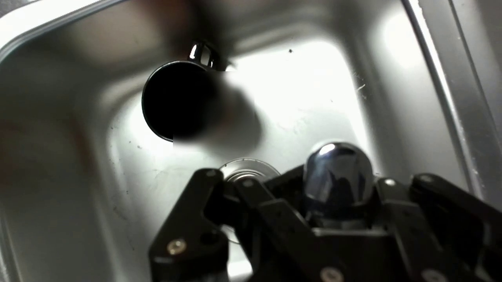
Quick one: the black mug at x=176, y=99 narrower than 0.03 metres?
Nope.
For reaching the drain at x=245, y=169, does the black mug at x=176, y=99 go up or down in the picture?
down
